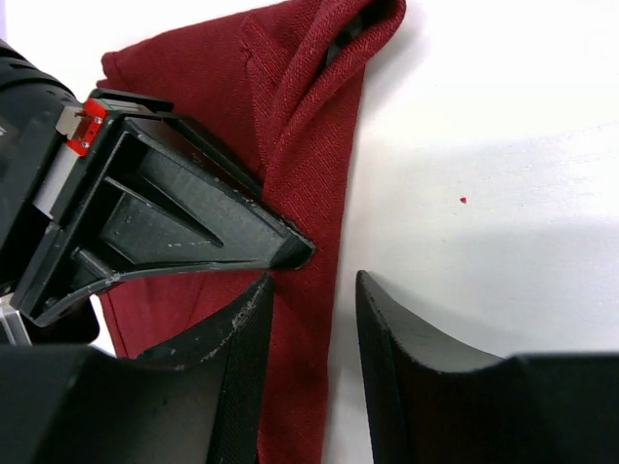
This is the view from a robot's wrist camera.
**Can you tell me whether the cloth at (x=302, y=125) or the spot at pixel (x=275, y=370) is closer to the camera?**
Should be the cloth at (x=302, y=125).

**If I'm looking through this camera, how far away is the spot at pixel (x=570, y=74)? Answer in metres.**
The spot at pixel (x=570, y=74) sits about 0.106 m away.

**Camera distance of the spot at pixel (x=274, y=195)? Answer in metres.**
It's 0.151 m away.

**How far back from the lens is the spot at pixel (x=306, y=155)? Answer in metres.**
Looks like 0.146 m.

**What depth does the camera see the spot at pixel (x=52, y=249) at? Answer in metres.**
0.150 m, roughly.

